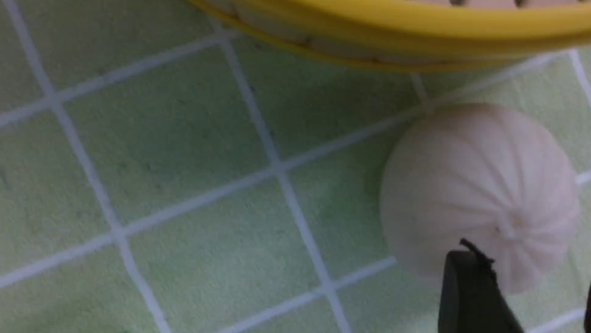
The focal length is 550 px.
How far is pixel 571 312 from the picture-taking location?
0.17m

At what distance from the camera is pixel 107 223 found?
155 mm

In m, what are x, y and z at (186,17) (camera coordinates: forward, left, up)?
(0.152, 0.030, 0.041)

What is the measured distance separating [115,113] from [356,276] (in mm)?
82

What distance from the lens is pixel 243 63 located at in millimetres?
154

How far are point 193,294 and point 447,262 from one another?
7.9 centimetres

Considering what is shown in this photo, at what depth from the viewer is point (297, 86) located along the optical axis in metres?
0.16

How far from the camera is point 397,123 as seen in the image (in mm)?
160

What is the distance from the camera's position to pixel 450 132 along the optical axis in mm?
140

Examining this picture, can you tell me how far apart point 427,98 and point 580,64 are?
0.05 meters

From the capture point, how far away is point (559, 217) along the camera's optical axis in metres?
0.14

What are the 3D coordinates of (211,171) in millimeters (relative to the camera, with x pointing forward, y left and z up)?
(156, 24, -2)

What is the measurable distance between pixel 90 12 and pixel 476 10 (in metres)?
0.10

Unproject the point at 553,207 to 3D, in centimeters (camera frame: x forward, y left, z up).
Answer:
(13.6, -6.5, -1.0)

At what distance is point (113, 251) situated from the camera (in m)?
0.16

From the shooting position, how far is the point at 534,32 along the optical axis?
0.317 ft

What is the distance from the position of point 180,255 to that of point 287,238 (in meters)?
0.03

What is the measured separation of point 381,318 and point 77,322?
86 millimetres
